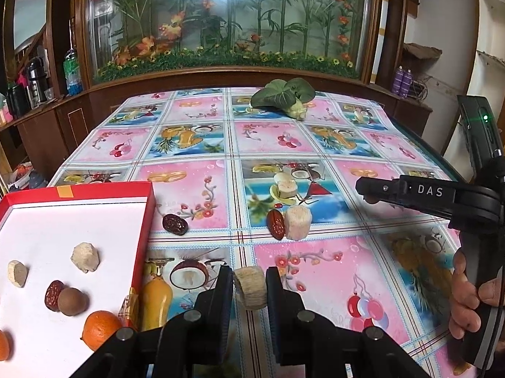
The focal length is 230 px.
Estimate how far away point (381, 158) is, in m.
0.359
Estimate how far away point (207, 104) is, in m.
0.484
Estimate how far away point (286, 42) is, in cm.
106.1
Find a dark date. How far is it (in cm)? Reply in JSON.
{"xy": [173, 223], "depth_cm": 20.6}
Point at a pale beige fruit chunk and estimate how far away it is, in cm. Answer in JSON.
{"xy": [85, 256], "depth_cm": 15.6}
